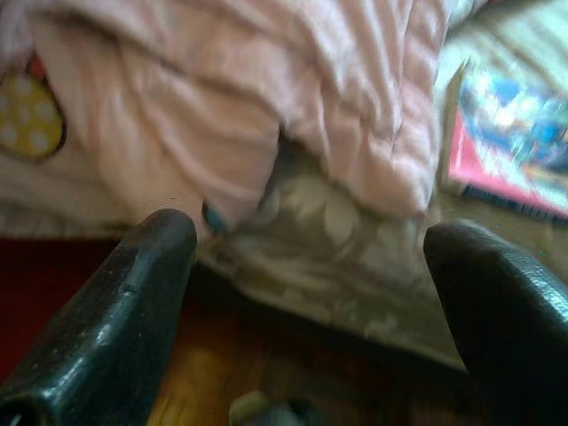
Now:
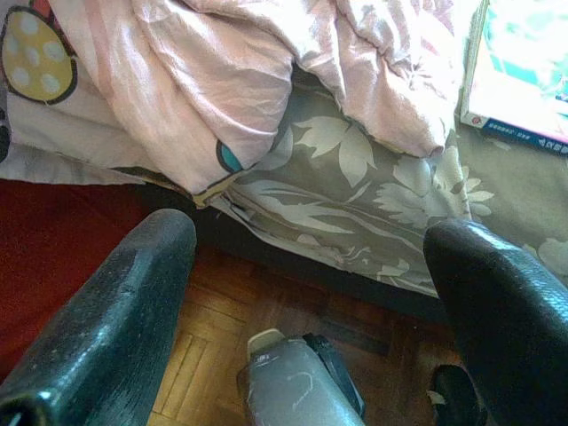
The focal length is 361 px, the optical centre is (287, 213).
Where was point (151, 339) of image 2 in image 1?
on the gripper
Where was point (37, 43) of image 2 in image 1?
[29, 104]
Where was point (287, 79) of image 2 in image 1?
[273, 143]
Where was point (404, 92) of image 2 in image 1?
[387, 154]
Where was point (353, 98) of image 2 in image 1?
[338, 162]
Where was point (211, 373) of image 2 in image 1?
out of view
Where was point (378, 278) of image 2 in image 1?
[366, 333]
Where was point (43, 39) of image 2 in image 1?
[36, 99]
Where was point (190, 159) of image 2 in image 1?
hidden
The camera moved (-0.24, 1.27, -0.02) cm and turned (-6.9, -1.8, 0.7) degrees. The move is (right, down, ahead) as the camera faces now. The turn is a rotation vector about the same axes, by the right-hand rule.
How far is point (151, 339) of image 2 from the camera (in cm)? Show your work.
Match in image 1: it moves with the camera, so can't triangulate
Estimated depth ≈ 6.7 cm
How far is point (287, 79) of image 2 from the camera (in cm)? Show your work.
Match in image 1: (273, 143)
Lens distortion: small
With the camera's turn undone = (273, 143) rotated by (6.9, 1.8, -0.7) degrees = (283, 97)
Shift in y = 97 − 79 = 18 px
Pixels from centre = 97 − 213 = -116 px
Depth = (focal length × move down − pixels from centre × move ahead) / shift = (361 × 1.27 − (-116) × (-0.02)) / 18 = (458.47 − 2.32) / 18 = 456.15 / 18 = 25.3 cm
